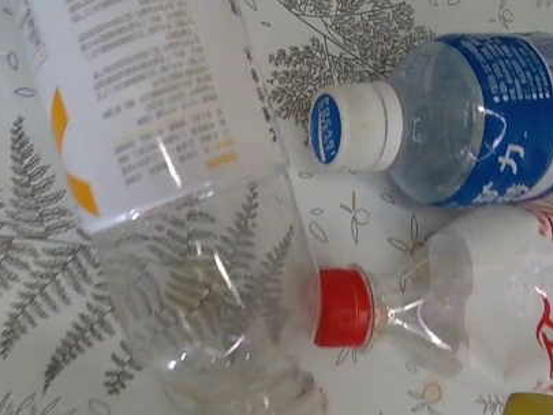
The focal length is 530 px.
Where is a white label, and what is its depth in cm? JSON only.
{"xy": [152, 92], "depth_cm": 13.4}
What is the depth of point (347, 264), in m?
0.218
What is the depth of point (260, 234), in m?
0.152
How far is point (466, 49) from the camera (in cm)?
17.6
